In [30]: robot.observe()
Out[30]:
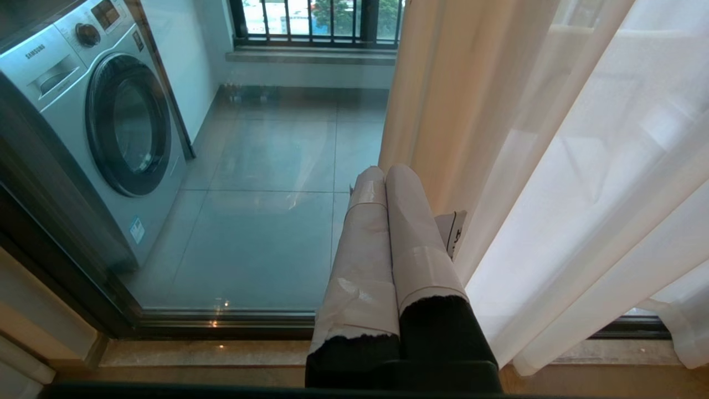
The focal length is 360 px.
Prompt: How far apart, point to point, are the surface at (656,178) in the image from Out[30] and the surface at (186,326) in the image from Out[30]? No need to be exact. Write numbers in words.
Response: one thousand twenty-four millimetres

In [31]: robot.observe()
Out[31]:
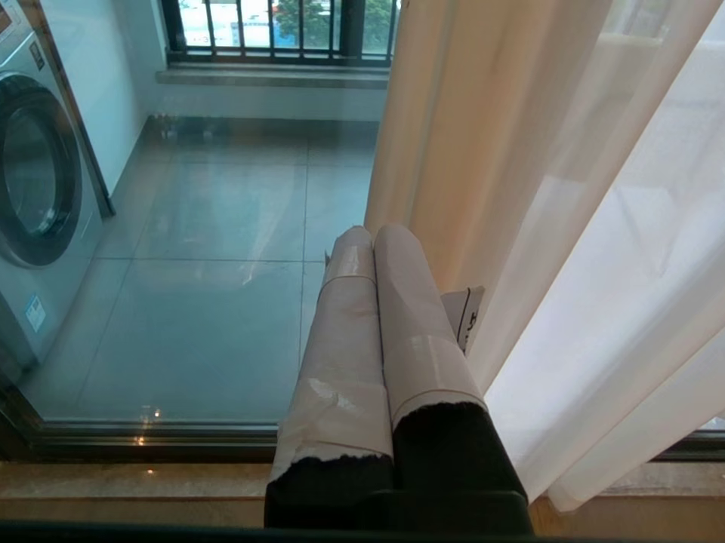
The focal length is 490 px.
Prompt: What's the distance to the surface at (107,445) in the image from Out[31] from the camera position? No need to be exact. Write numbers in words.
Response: eight hundred ninety-six millimetres

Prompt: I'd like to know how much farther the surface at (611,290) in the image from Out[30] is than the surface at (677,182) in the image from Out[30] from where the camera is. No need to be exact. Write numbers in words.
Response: one hundred eighty-seven millimetres

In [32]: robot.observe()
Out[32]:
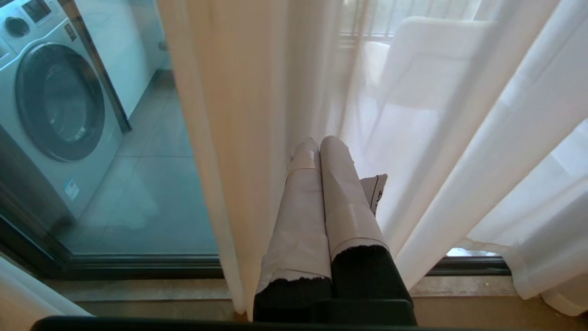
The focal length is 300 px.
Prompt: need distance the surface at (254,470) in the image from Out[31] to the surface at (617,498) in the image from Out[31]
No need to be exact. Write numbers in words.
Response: seven hundred forty-five millimetres

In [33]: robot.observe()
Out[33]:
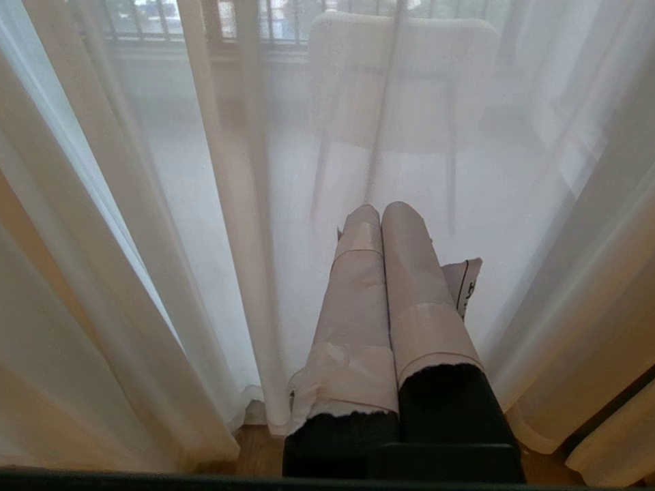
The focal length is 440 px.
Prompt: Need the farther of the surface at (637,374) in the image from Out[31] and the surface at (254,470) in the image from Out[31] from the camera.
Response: the surface at (254,470) in the image from Out[31]

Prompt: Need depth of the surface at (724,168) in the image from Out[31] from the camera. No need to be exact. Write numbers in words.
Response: five hundred six millimetres

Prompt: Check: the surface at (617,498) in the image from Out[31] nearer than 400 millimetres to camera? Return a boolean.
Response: false

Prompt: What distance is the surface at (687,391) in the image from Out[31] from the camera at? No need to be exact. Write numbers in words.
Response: seven hundred eight millimetres

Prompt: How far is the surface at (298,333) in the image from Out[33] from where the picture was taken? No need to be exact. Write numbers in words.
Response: seven hundred ninety-nine millimetres

